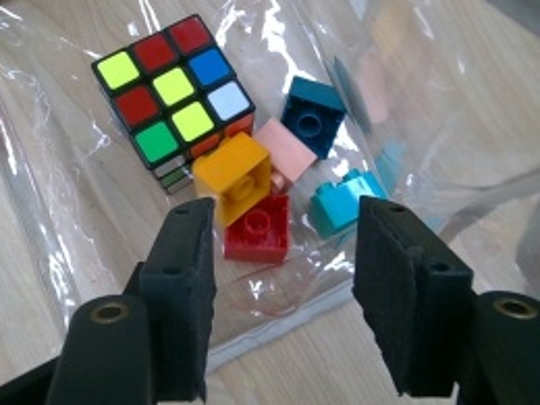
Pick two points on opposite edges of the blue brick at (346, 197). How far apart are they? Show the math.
True size: about 4.1 cm
Edge pixels: (310, 221), (374, 179)
Size in pixels = sqrt((374 - 310)^2 + (221 - 179)^2) = 77 px
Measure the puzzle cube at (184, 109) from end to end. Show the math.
True size: about 5.8 cm
Edge pixels: (144, 38), (208, 150)
Size in pixels = sqrt((208 - 144)^2 + (150 - 38)^2) = 129 px
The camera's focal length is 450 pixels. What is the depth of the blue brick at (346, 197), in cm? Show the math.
Depth = focal length * true size / size in pixels = 450 * 4.1 / 77 = 24.0 cm
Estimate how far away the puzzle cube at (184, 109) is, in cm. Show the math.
Depth = focal length * true size / size in pixels = 450 * 5.8 / 129 = 20.2 cm
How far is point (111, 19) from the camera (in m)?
0.267
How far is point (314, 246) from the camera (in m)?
0.251
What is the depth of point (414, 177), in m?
0.266
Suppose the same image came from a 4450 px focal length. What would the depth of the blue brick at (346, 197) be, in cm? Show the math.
Depth = focal length * true size / size in pixels = 4450 * 4.1 / 77 = 236.9 cm
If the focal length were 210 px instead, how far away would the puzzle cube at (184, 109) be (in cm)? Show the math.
Depth = focal length * true size / size in pixels = 210 * 5.8 / 129 = 9.4 cm
